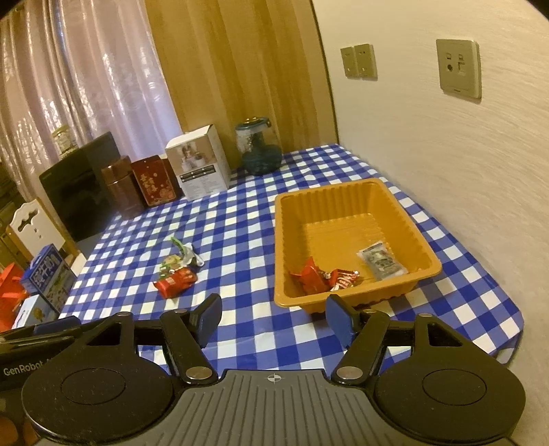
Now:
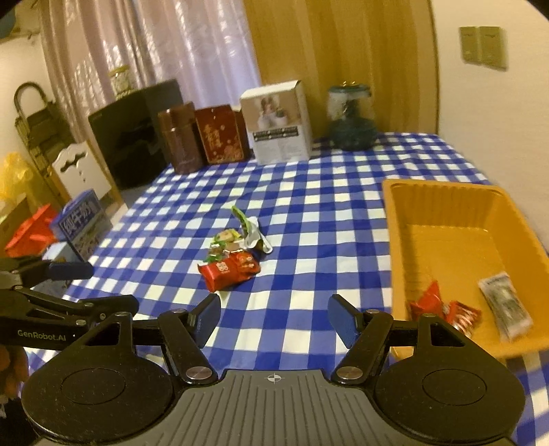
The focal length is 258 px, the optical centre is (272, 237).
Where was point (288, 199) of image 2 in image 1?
[213, 224]
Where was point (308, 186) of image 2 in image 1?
[227, 211]
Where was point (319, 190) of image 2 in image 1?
[235, 212]
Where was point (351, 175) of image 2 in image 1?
[260, 196]
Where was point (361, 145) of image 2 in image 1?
[269, 168]
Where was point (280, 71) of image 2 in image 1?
[195, 117]
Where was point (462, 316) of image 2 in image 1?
[342, 278]
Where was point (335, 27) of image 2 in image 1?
[236, 71]
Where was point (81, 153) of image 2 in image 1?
[34, 211]
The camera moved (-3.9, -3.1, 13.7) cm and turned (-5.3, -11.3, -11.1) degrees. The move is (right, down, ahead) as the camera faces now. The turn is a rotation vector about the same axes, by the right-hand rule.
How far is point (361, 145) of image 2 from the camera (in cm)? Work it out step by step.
Match in image 1: (269, 168)
Lens distortion: too large to triangulate
Estimated depth ≈ 57.6 cm
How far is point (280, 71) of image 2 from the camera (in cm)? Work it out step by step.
Match in image 1: (195, 117)
Lens distortion: too large to triangulate
Estimated depth ≈ 58.2 cm
